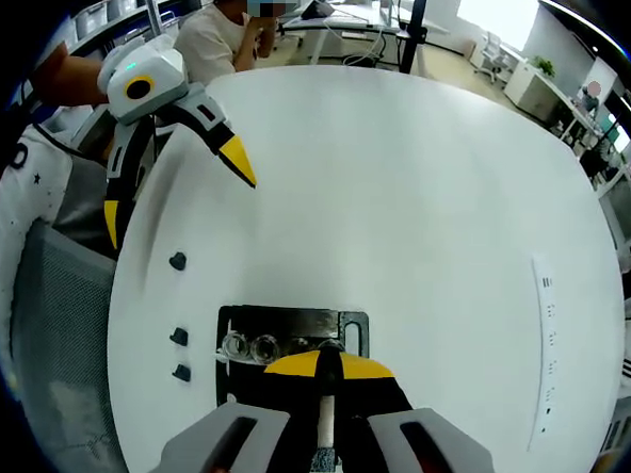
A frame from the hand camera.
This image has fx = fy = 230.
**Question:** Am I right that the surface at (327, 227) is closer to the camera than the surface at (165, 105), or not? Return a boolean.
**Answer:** false

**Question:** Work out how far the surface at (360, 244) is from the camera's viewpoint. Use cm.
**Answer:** approximately 22.3 centimetres

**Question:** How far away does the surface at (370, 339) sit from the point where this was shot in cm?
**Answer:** approximately 18.4 centimetres

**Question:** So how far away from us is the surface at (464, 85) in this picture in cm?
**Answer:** approximately 186.8 centimetres

